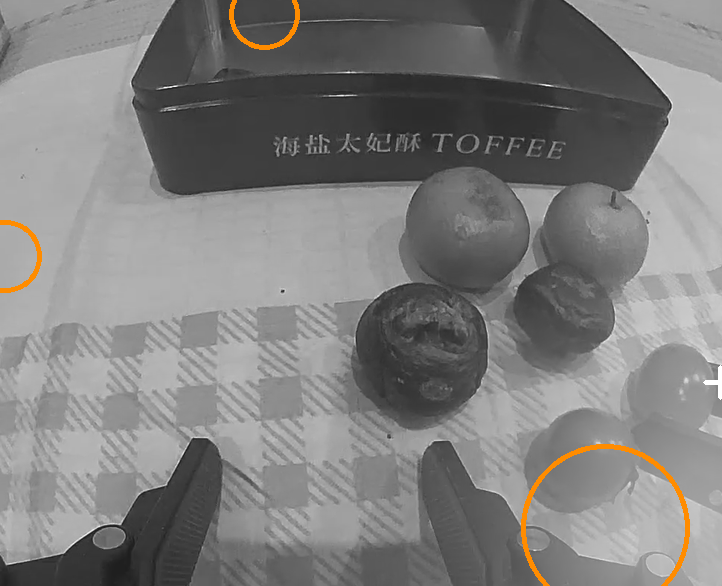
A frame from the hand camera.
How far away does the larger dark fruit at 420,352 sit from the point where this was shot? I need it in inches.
4.7
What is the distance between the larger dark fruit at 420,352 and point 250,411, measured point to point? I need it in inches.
2.1
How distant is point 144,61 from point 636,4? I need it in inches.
23.2
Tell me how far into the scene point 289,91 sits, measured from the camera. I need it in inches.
5.9
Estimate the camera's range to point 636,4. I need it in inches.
16.6
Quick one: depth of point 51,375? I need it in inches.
5.1
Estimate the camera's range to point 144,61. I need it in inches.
6.1
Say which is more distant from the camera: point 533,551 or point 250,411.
point 250,411
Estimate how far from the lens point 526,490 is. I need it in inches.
4.8
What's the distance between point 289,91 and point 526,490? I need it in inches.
6.0
